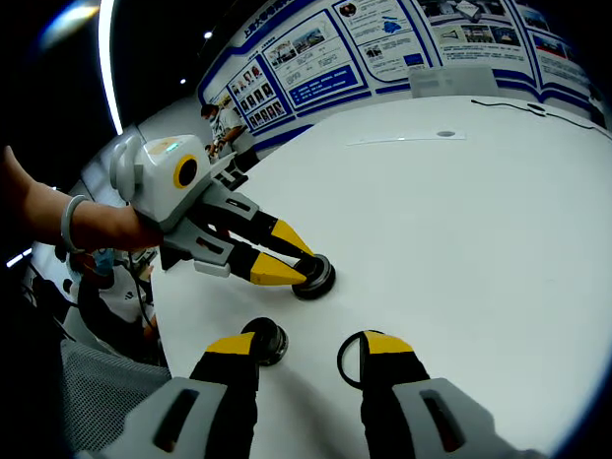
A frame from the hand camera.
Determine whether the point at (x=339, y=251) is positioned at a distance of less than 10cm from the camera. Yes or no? No.
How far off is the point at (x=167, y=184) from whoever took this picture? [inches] 4.9in.
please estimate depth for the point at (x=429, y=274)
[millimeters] 148mm.
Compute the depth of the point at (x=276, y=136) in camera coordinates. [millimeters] 3000mm.
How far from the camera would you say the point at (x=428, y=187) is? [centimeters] 23.2cm.
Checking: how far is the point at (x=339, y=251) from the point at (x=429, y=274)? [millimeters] 97mm.
